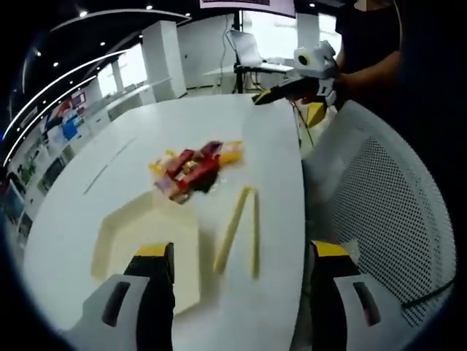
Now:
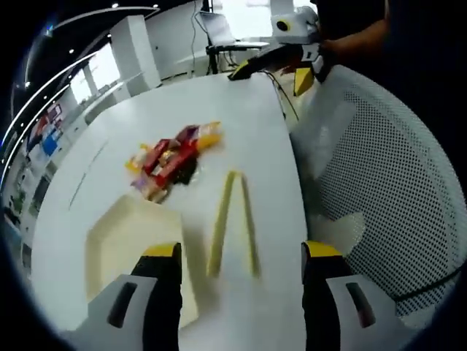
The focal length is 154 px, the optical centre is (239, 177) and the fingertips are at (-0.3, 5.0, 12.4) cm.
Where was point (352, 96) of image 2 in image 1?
[360, 131]
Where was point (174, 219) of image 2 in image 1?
[192, 220]
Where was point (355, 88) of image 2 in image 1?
[364, 124]
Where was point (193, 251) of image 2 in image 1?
[205, 250]
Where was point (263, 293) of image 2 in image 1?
[259, 293]
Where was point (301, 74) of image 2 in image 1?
[314, 109]
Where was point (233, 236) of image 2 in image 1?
[241, 242]
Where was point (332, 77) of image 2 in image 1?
[345, 111]
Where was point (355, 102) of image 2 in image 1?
[363, 136]
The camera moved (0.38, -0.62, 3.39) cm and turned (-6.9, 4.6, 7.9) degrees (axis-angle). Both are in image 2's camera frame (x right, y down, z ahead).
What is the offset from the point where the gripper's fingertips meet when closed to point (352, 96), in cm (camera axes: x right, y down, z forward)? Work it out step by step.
Match in image 1: (360, 131)
Lens distortion: too large to triangulate
Estimated depth: about 15.0 cm
Right of the camera: about 15.7 cm
Down from the camera: about -11.3 cm
From the fingertips = (right, down, depth) - fingertips = (15.7, -11.3, 15.0) - (-0.3, 5.0, 12.4) = (16.0, -16.3, 2.6) cm
Would closing now pinch that exact spot? no
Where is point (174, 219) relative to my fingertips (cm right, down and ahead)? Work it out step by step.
Match in image 1: (192, 220)
Lens distortion: too large to triangulate
Estimated depth: about 16.9 cm
Right of the camera: about -7.8 cm
Down from the camera: about 4.9 cm
From the fingertips = (right, down, depth) - fingertips = (-7.8, 4.9, 16.9) - (-0.3, 5.0, 12.4) = (-7.5, -0.1, 4.5) cm
Would closing now pinch that exact spot? no
